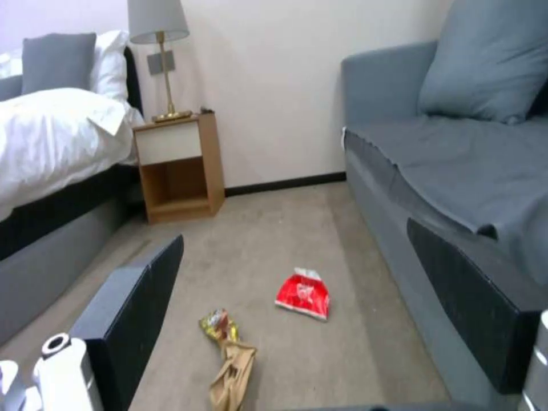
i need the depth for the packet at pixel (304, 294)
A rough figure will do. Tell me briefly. Around 815mm.
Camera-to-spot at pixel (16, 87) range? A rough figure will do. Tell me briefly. Roughly 1523mm from the viewpoint.
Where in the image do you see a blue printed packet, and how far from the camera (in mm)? I don't see a blue printed packet.
